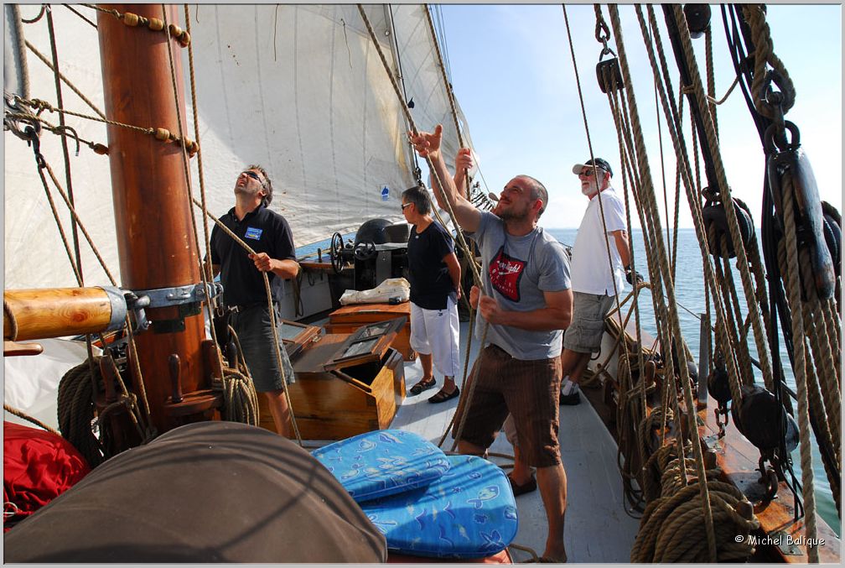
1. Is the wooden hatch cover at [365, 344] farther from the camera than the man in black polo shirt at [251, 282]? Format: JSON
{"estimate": true}
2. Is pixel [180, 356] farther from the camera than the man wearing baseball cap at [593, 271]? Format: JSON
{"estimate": false}
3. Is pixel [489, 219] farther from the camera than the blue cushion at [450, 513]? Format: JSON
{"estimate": true}
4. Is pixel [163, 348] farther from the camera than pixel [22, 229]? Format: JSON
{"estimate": false}
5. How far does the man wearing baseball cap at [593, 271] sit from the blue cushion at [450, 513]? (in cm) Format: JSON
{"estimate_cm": 229}
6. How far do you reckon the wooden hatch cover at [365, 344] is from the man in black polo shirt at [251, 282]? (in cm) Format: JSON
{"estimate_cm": 119}
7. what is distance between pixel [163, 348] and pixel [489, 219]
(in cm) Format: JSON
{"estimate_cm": 159}
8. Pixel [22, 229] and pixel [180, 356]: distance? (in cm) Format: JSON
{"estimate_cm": 352}
